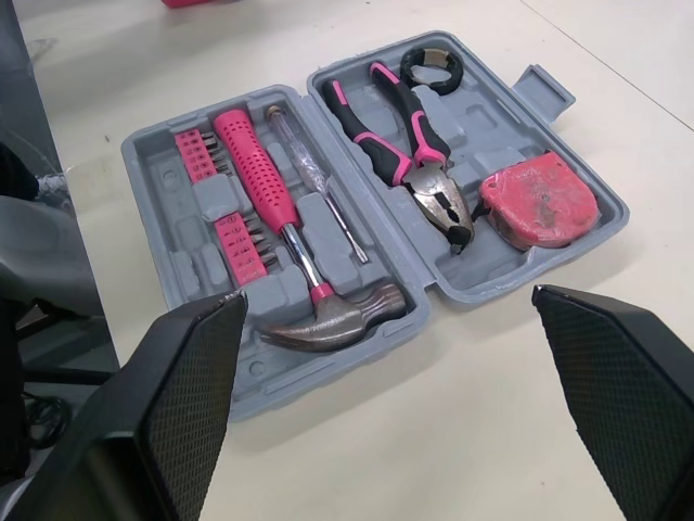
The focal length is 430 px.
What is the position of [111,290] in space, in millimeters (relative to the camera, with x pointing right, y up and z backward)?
(-141, -17, -253)

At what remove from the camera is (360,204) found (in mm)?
245

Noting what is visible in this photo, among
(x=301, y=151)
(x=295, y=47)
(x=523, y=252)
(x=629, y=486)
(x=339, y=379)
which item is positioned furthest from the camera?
(x=295, y=47)

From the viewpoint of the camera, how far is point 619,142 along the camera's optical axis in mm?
303

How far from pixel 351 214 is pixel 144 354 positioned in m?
0.187

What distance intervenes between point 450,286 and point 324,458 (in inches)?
4.37

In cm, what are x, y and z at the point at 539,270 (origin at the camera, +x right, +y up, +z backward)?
(10.0, -0.5, -22.4)

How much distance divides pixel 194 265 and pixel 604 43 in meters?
0.382

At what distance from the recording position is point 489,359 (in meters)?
0.224

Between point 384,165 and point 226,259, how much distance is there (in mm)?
109

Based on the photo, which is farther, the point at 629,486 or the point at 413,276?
the point at 413,276

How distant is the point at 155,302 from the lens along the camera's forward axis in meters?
0.245

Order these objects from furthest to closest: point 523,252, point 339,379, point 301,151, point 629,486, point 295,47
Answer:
point 295,47, point 301,151, point 523,252, point 339,379, point 629,486

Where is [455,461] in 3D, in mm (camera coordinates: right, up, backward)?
(50, -93, -199)

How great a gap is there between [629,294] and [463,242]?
4.22 inches

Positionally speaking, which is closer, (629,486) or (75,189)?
(629,486)

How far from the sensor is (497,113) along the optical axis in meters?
0.294

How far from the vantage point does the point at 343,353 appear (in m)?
0.205

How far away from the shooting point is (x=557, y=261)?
8.93 inches

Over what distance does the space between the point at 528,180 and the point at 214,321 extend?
0.717ft

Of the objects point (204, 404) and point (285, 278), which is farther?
point (285, 278)

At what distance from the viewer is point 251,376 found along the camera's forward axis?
0.707 ft

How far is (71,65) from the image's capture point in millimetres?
368
